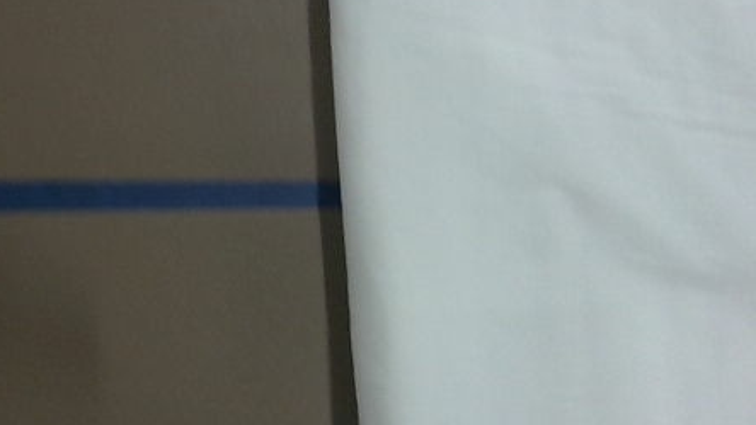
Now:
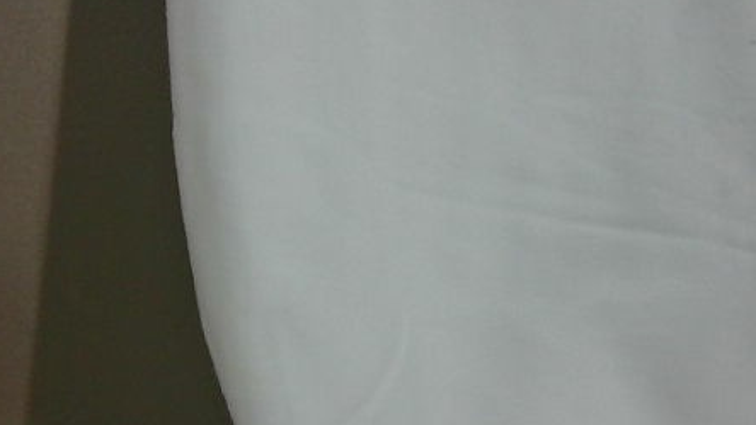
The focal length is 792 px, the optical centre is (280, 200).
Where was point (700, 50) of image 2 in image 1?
out of view
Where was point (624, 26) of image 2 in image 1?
out of view
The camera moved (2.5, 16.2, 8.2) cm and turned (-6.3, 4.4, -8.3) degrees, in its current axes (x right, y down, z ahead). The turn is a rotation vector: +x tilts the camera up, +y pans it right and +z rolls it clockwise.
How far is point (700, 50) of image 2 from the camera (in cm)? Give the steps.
In image 1: out of view, so can't triangulate
Estimated depth ≈ 26.5 cm
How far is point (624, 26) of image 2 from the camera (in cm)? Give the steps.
In image 1: out of view, so can't triangulate
Estimated depth ≈ 24.8 cm
